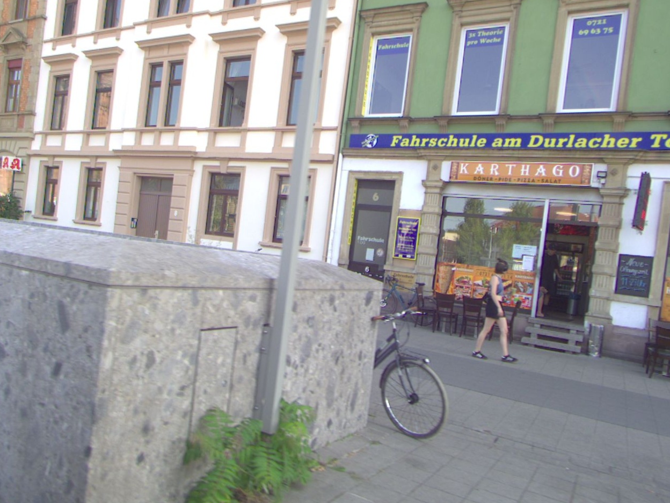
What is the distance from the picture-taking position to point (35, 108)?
2089cm

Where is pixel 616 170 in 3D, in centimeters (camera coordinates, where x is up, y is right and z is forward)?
(161, 576, 1137)

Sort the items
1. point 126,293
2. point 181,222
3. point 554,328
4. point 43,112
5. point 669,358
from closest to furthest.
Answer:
point 126,293 → point 669,358 → point 554,328 → point 181,222 → point 43,112

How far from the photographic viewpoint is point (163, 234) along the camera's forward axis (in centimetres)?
1749

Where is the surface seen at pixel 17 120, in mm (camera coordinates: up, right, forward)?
(5227, -13154, 21216)

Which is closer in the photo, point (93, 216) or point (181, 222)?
point (181, 222)

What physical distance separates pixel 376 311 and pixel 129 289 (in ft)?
9.26

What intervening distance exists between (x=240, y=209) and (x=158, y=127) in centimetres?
443

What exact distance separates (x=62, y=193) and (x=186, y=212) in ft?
21.7

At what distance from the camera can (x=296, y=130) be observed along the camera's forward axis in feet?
10.3

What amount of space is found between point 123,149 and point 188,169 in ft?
10.2

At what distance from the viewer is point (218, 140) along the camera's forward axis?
1651 cm

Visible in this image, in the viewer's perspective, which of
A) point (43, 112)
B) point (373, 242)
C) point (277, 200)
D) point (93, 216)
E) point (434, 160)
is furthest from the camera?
point (43, 112)

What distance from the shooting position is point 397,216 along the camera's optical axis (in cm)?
1360

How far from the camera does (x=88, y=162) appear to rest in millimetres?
19224

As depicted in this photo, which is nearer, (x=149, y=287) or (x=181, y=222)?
(x=149, y=287)

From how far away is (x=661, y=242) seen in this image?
1104 centimetres

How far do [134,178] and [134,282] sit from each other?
17001 millimetres

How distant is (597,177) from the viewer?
11.5m

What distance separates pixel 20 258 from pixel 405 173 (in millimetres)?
11759

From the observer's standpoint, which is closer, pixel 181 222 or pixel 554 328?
pixel 554 328

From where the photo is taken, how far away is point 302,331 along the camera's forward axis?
141 inches

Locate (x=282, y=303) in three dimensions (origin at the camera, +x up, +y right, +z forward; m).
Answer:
(-0.30, -0.32, 3.18)
